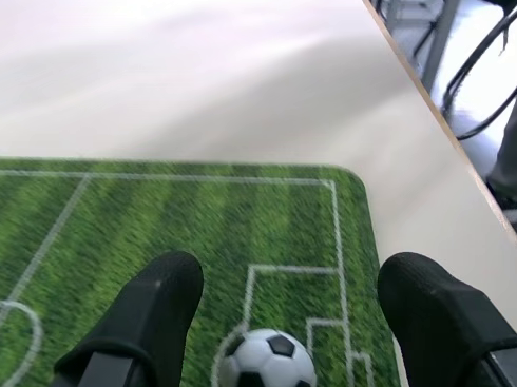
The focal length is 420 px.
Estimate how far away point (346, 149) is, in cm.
19.9
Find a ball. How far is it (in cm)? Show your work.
Position in the image: (265, 379)
Edge pixels: (218, 378), (316, 378)
Span in the image = 316 - 218 = 98 px
Physical span: about 2.4 cm
Distance = focal length * physical span / span in the image = 420 * 2.4 / 98 = 10.3 cm
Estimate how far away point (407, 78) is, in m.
0.256
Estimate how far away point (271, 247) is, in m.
0.152
